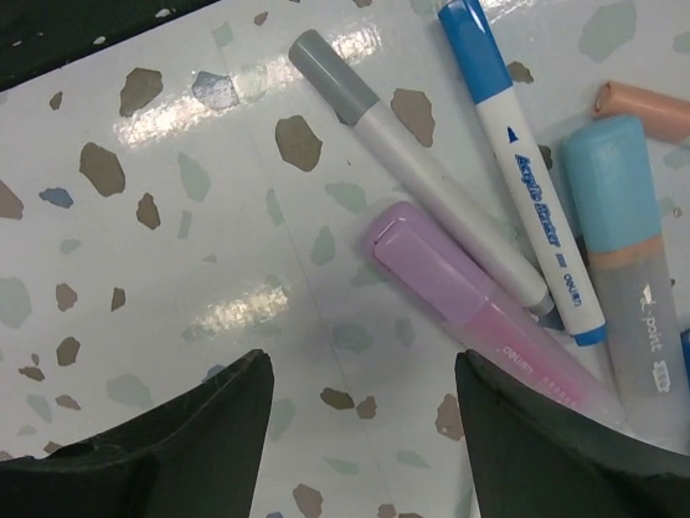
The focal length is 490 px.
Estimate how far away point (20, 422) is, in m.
0.204
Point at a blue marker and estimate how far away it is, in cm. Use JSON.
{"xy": [462, 18], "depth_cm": 14.5}
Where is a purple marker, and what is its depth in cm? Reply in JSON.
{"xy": [403, 241], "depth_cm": 15.9}
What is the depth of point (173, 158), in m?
0.170
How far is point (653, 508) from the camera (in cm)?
4.9
